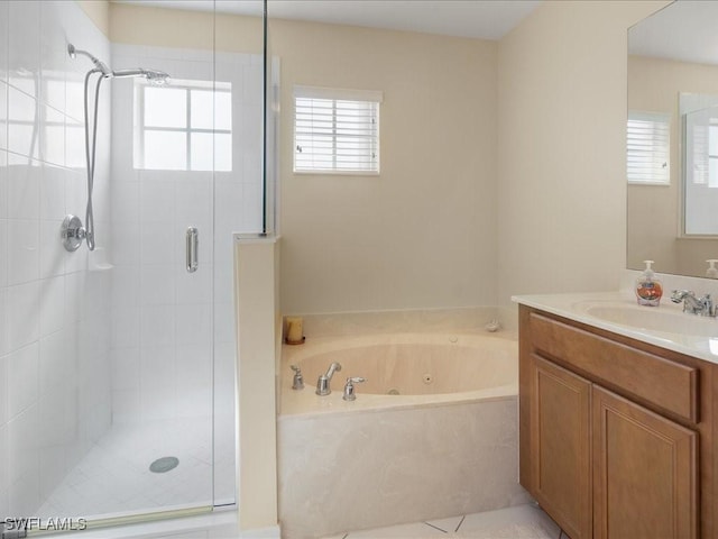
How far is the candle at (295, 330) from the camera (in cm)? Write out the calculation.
Edge pixels: (295, 316), (295, 344)
Actual size: about 16.7 cm
Size in the image = 344 - 316 = 28 px
Focal length: about 420 px
Distance from the camera = focal length * actual size / size in the image = 420 * 16.7 / 28 = 250.5 cm
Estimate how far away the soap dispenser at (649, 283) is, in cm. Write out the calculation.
Edge pixels: (650, 260), (649, 306)
Actual size: about 17.8 cm
Size in the image = sqrt((650 - 649)^2 + (306 - 260)^2) = 46 px
Distance from the camera = focal length * actual size / size in the image = 420 * 17.8 / 46 = 162.5 cm
